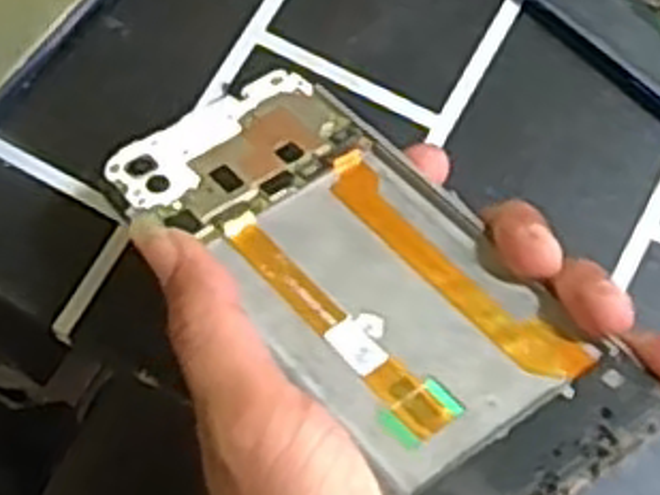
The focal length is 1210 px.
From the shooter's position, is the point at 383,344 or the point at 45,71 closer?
the point at 383,344

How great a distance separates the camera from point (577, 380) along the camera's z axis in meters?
0.290

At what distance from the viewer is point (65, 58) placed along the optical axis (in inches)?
15.70

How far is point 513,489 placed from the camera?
26.8 cm

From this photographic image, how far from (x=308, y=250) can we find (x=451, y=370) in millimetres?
51

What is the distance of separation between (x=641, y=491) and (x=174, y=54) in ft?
0.654

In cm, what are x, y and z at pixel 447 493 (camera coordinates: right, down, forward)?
(2.5, 5.3, 26.8)

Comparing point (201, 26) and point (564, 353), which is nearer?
point (564, 353)

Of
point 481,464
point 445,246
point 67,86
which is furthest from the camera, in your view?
point 67,86

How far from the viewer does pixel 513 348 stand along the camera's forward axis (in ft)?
0.977

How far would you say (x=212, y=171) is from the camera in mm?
333

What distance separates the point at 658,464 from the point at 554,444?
0.321ft

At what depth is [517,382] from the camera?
11.45 inches

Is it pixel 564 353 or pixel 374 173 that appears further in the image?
pixel 374 173

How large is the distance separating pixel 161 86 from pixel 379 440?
0.163 meters

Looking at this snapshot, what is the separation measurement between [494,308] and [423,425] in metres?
0.039

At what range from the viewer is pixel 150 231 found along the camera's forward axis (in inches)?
12.00

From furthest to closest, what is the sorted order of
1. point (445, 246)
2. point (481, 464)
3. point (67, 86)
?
point (67, 86), point (445, 246), point (481, 464)

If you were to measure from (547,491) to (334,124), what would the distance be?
125 millimetres

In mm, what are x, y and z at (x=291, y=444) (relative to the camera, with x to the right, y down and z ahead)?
(-8, 42, 264)

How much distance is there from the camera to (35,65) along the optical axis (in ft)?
1.289

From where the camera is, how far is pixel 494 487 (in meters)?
0.269

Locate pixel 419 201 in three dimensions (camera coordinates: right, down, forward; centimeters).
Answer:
(2.4, -1.2, 32.9)
